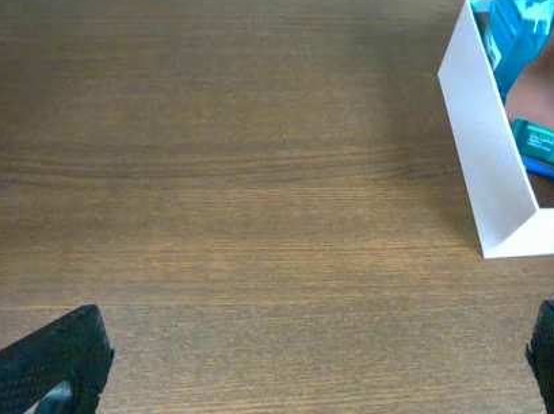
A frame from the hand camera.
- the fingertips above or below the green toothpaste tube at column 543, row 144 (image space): Below.
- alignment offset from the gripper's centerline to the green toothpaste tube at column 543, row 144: Right 19 centimetres and down 7 centimetres.
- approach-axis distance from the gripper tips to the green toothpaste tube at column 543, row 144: 28 centimetres.
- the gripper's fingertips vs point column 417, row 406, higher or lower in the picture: Higher.
